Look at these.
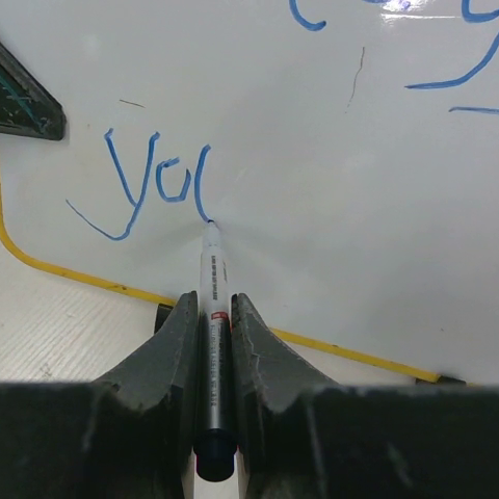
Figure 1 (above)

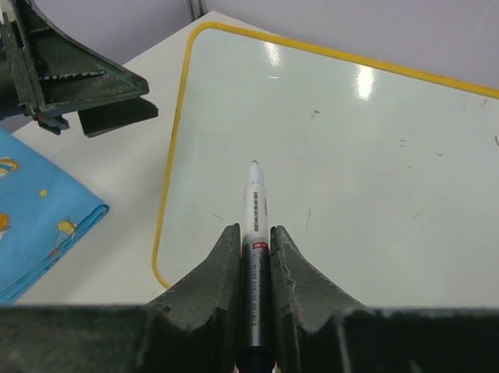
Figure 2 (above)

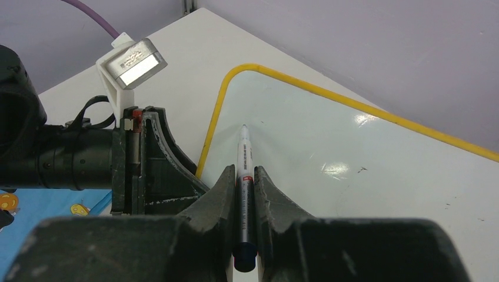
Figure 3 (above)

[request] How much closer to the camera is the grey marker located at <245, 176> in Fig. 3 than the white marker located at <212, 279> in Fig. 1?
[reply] 2.1 cm.
